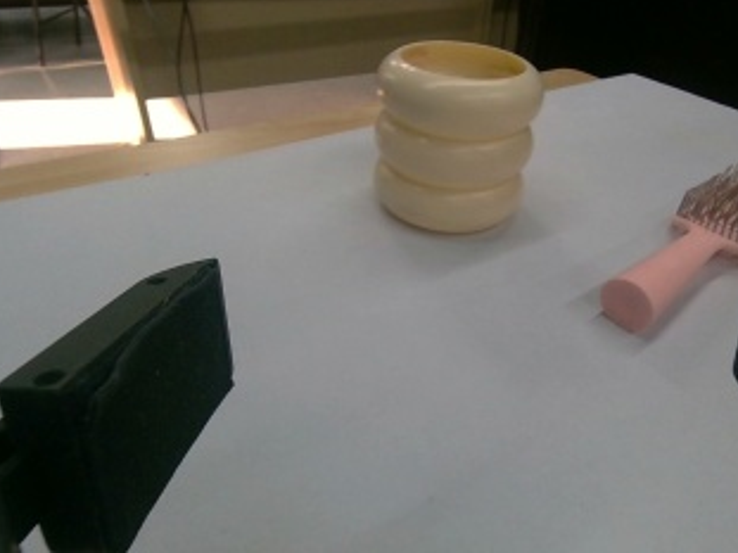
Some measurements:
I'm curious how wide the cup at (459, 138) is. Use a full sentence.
A grasp on the cup at (459, 138) requires a jaw opening of about 3.8 in.
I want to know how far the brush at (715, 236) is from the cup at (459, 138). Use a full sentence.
A string stretched from the brush at (715, 236) to the cup at (459, 138) would measure 6.8 in.
